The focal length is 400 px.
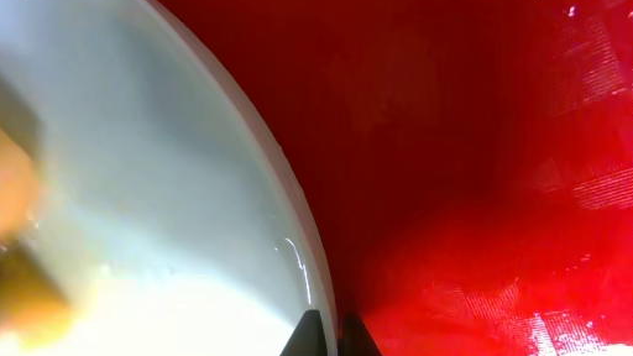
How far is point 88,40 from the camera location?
95mm

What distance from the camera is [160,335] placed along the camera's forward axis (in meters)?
0.123

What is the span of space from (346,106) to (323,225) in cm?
2.9

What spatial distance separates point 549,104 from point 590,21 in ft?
0.045

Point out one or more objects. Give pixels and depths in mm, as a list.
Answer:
- red tray [496,148]: 72 mm

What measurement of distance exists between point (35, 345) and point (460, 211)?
14.3 centimetres

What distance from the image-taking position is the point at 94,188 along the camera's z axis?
0.111 m

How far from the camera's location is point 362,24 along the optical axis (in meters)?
0.073

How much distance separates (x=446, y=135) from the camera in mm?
75

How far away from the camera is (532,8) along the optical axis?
2.49 inches

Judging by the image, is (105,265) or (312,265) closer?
(312,265)

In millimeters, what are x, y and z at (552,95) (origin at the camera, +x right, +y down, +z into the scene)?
(40, -14, 66)

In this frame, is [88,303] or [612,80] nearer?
[612,80]

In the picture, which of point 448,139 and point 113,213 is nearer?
point 448,139

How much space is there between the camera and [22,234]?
127mm

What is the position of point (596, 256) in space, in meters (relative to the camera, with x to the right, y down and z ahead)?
(0.053, 0.015, 0.073)

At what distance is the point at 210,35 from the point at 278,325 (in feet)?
0.238

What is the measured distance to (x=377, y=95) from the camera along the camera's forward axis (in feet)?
0.252
